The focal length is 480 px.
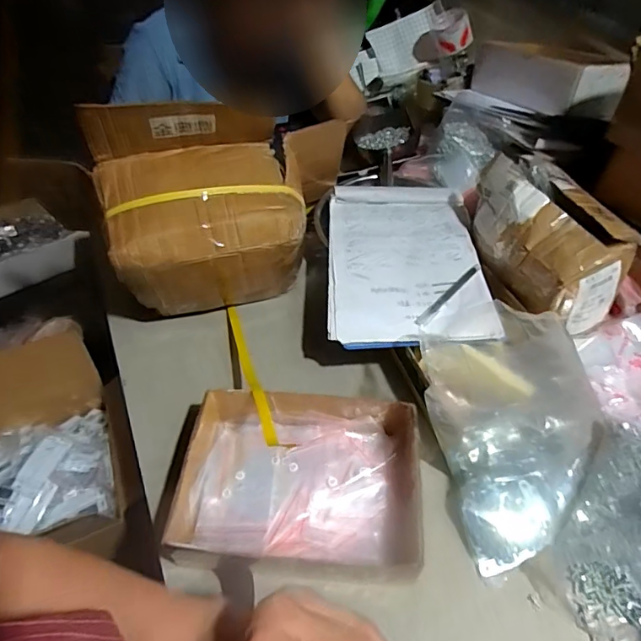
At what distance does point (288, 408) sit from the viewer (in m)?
0.587

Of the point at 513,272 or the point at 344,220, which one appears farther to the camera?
the point at 344,220

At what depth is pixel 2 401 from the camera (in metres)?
0.792

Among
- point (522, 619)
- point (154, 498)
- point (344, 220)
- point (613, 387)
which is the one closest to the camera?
point (522, 619)

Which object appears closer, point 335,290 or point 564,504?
point 564,504

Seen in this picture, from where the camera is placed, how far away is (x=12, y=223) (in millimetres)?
1091

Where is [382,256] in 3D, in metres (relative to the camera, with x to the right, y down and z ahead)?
(0.089, -0.092, 0.690)

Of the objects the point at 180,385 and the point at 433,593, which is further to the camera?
the point at 180,385

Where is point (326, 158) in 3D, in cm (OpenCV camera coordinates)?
(1.0, -25.2, 73.9)

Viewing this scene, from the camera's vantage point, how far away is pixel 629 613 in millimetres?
480

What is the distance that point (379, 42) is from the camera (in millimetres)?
1148

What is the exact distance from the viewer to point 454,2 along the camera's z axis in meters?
1.098

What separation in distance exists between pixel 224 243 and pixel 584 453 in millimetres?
496

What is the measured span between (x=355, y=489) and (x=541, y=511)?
0.647 feet

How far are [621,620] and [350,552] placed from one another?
0.271m

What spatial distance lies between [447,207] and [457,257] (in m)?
0.103

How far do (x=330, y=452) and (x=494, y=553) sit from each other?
0.662 ft

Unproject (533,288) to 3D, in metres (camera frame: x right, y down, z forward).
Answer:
(0.276, -0.043, 0.618)

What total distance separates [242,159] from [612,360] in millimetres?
560

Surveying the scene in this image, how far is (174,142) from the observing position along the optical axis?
0.613 meters

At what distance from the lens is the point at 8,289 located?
1.072 meters

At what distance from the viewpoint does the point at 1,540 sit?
0.383 meters

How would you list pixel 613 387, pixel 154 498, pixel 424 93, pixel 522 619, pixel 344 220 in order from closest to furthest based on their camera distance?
pixel 522 619 → pixel 154 498 → pixel 613 387 → pixel 344 220 → pixel 424 93
